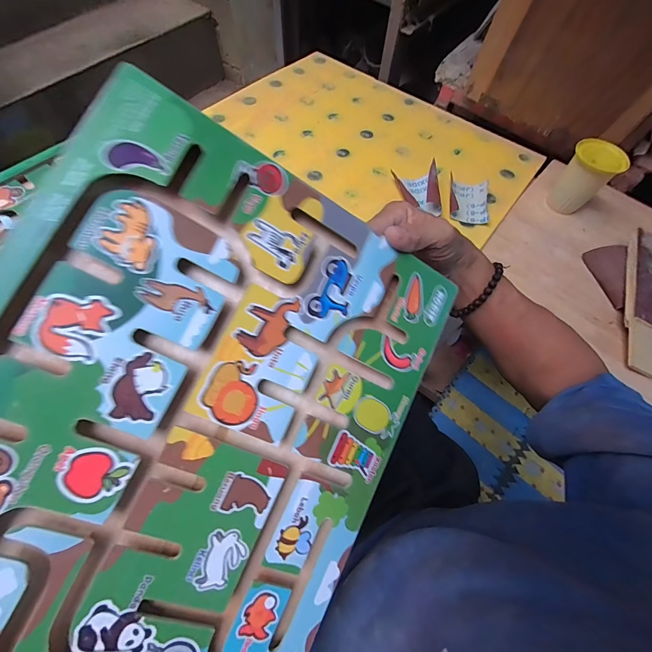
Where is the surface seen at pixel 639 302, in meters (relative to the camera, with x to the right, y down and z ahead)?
(0.463, -0.035, 0.494)

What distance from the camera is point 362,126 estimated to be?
68.7cm

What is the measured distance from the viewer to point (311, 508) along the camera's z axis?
0.835ft

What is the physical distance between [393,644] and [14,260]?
0.418 meters

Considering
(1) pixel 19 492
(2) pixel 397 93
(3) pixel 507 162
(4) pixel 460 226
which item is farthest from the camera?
(2) pixel 397 93

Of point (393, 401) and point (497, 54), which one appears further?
point (497, 54)

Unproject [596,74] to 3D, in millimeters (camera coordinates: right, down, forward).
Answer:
(441, -409, 543)

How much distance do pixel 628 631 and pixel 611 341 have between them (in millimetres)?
430

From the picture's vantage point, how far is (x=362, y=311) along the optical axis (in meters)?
0.271

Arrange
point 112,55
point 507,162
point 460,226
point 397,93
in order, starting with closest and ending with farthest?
1. point 460,226
2. point 507,162
3. point 397,93
4. point 112,55

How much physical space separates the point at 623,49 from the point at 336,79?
0.527 metres

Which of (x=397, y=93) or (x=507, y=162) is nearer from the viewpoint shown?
(x=507, y=162)

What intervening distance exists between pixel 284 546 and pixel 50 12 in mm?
1775

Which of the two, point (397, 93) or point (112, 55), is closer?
point (397, 93)

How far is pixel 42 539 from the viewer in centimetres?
19.7

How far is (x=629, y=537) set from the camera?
0.704 ft

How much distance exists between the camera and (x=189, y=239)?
0.226 metres

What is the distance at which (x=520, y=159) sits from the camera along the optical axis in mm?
671

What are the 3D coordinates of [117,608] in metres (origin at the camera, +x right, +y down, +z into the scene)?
(-0.132, 0.179, 0.211)

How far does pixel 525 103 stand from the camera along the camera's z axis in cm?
62.5

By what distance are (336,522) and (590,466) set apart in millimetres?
231

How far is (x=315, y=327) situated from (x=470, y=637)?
0.236m

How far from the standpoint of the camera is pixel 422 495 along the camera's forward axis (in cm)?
48.2
